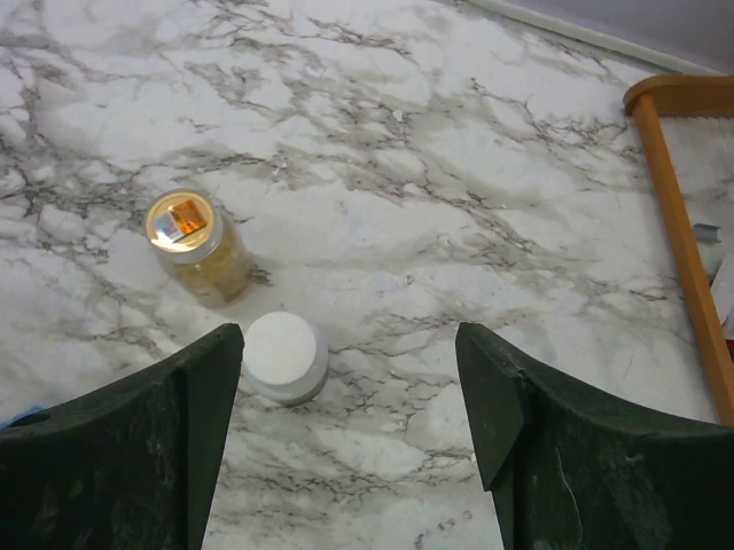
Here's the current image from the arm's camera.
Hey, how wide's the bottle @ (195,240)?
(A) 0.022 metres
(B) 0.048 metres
B
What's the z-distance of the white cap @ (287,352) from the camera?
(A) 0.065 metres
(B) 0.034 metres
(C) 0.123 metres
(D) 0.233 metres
D
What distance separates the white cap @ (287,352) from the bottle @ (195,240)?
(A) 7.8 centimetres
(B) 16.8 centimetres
A
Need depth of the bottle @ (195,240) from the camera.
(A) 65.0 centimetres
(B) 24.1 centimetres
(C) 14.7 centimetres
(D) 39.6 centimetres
B
